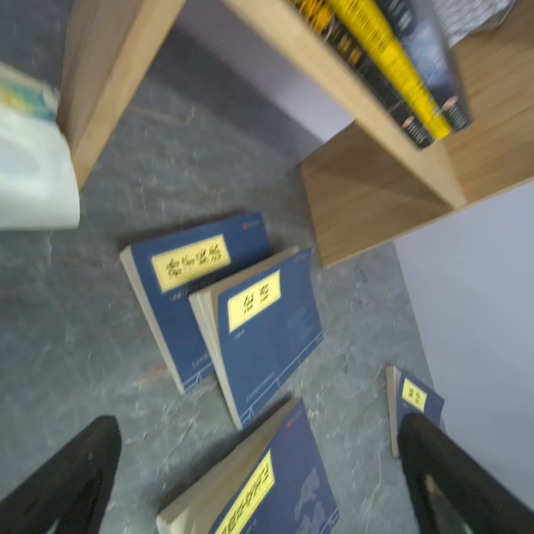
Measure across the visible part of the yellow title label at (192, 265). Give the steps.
Actual span ≈ 3.2 cm
Edge pixels: (186, 246), (197, 277)
Span in pixels = √((197 - 186)² + (277 - 246)²) = 33 px
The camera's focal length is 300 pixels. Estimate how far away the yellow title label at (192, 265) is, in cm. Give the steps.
Depth = focal length × actual span / span in pixels = 300 × 3.2 / 33 = 29.1 cm
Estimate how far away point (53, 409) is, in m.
0.204
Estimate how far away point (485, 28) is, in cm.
36.7
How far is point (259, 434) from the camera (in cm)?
29.7
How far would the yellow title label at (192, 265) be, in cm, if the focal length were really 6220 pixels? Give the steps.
Depth = focal length × actual span / span in pixels = 6220 × 3.2 / 33 = 603.2 cm
